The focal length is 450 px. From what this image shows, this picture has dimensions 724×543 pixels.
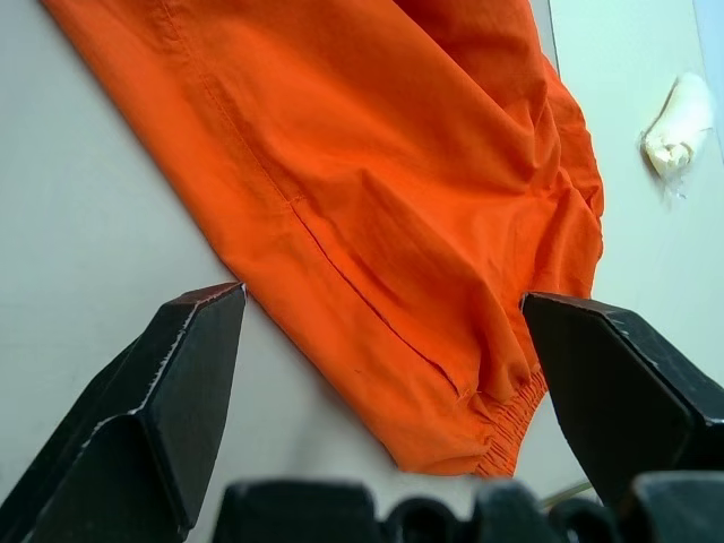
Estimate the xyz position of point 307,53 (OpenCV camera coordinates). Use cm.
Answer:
(-2.3, -10.0, 20.5)

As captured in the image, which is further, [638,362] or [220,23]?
[220,23]

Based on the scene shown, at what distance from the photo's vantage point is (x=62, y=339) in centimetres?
14.3

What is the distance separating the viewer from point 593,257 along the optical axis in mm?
276

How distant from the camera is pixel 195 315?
0.072 meters

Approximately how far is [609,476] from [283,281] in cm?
14.1

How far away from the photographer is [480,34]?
23.1 cm

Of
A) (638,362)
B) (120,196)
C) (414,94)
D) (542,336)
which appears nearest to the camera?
(638,362)

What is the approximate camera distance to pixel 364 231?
0.696 feet

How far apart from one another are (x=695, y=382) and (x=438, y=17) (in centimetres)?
21.8

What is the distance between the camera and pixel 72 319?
145 mm

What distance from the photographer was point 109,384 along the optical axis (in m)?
0.060

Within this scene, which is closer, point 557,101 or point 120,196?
point 120,196

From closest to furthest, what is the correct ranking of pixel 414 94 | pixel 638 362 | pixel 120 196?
pixel 638 362, pixel 120 196, pixel 414 94

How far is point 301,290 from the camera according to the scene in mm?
193

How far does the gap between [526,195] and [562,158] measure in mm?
56

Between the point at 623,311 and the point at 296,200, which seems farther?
the point at 296,200

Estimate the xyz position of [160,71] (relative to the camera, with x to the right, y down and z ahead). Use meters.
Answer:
(-0.076, -0.077, 0.171)

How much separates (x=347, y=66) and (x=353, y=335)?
0.129m

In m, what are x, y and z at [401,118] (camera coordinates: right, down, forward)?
(0.023, -0.080, 0.233)

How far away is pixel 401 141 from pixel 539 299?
0.525ft

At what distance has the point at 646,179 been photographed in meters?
0.431

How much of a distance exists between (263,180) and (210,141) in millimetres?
26
